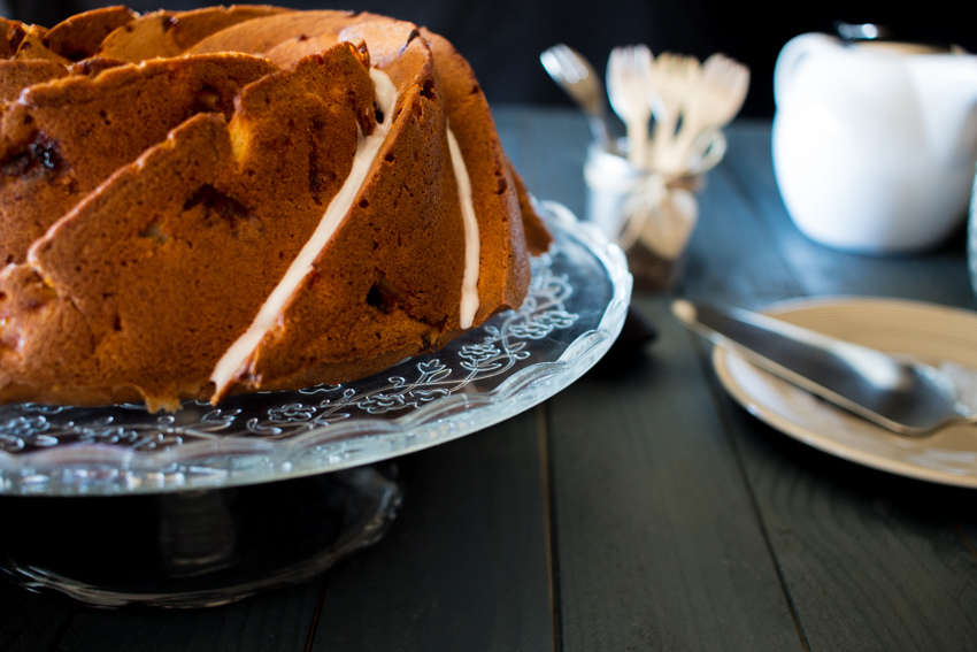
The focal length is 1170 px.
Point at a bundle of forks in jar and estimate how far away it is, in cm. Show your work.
Position in the image: (651, 146)
Endpoints: (648, 50), (651, 289)
Size in the image = sqrt((651 - 648)**2 + (289 - 50)**2) = 239 px
True size ~ 17.7 cm
Depth = focal length * true size / size in the image = 1170 * 17.7 / 239 = 86.6 cm
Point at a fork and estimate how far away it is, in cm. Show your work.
Position in the image: (631, 96)
Endpoints: (627, 46), (639, 167)
Size in the image = sqrt((639 - 627)**2 + (167 - 46)**2) = 122 px
True size ~ 9.1 cm
Depth = focal length * true size / size in the image = 1170 * 9.1 / 122 = 87.3 cm
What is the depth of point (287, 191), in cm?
53.1
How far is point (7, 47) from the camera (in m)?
0.539
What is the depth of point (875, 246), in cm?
91.3
